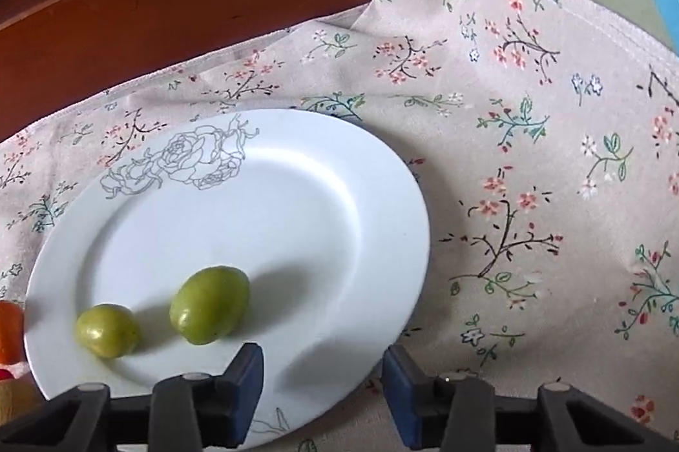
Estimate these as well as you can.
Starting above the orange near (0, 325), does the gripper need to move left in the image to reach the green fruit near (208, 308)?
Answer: no
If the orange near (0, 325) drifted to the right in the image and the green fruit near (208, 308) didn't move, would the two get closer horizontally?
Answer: yes
